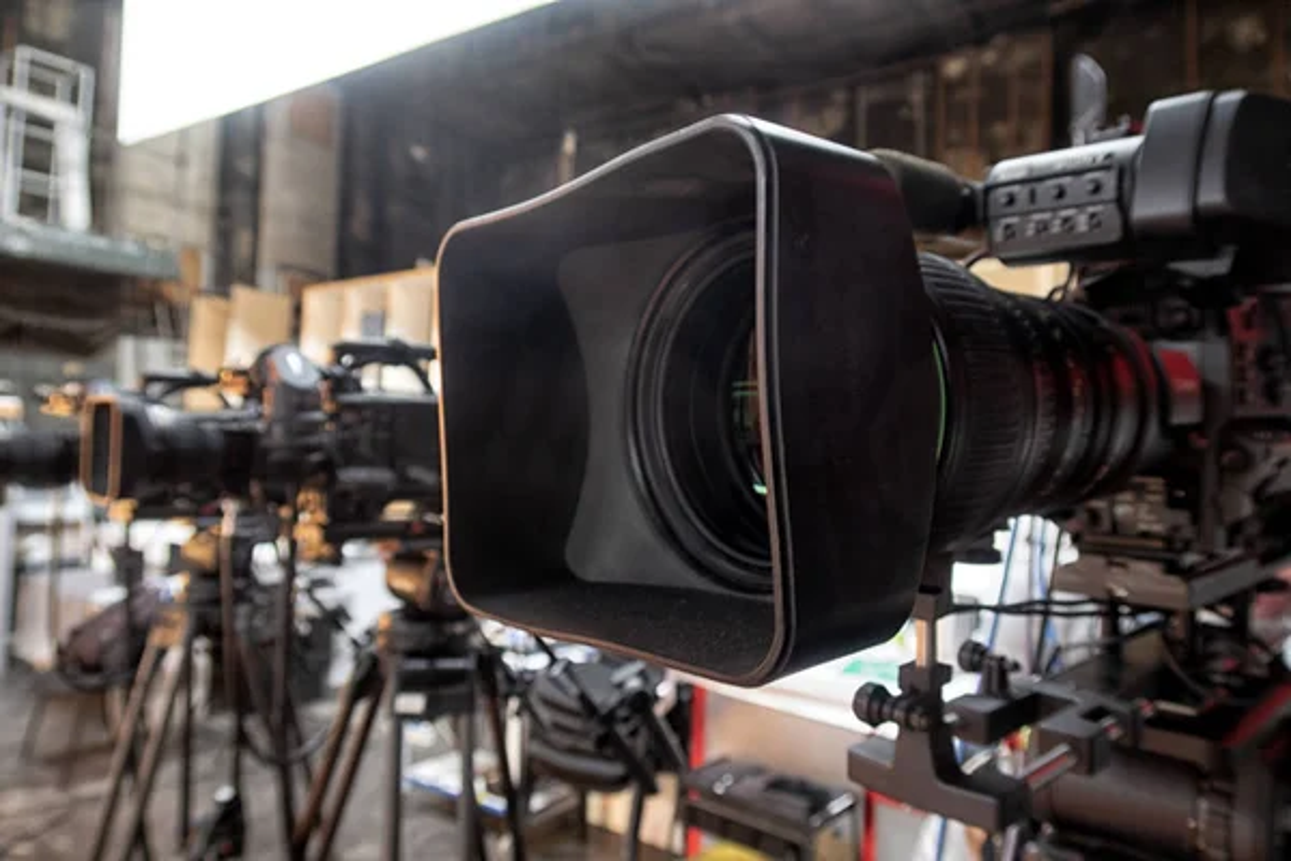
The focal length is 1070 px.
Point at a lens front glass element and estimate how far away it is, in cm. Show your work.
Location: (704, 414)
Edge pixels: (696, 255), (721, 582)
Size in pixels = √((721 - 696)² + (582 - 255)²) = 328 px
True size ≈ 10.6 cm
Distance from the camera = focal length · true size / size in pixels = 1070 · 10.6 / 328 = 34.6 cm
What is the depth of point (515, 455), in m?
0.36
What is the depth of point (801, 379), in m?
0.23
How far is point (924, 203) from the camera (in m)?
0.42
